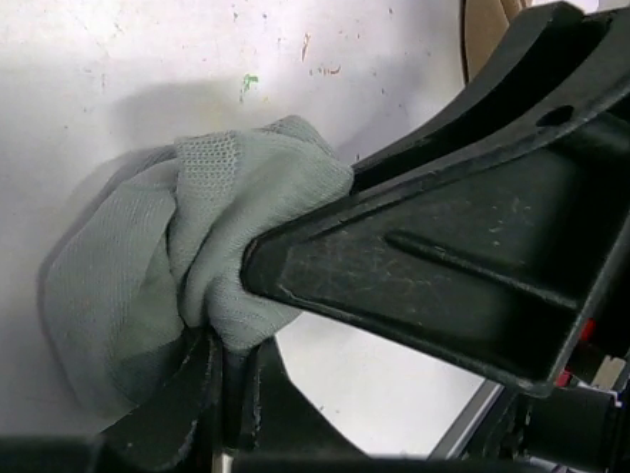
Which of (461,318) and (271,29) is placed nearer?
(461,318)

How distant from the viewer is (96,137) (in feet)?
0.41

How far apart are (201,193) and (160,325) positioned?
0.03 meters

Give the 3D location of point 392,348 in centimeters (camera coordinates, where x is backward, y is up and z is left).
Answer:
(-26.6, -5.3, -3.7)

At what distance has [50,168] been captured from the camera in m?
0.12

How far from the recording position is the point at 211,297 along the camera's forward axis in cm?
12.9

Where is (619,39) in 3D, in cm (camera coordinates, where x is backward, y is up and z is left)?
(-13.8, 4.5, -7.0)

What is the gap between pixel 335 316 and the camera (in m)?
0.13

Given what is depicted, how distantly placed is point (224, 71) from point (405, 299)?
8.0cm

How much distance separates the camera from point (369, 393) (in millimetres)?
251

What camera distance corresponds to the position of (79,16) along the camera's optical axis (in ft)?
0.39

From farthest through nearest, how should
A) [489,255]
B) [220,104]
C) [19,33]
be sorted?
[220,104]
[489,255]
[19,33]

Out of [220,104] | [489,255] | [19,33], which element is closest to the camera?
[19,33]

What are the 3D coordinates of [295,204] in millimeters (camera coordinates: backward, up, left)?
(-131, 7, 5)

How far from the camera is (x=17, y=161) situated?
0.11m

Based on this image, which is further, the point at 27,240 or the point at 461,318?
the point at 461,318

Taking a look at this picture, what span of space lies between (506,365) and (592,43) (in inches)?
3.71

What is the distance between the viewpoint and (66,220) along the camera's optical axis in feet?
0.40

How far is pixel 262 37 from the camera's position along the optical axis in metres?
0.17

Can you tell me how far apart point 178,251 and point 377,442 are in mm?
177

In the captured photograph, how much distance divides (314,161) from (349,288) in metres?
0.03

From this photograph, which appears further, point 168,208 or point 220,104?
point 220,104

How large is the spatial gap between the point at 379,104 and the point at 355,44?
0.03 m
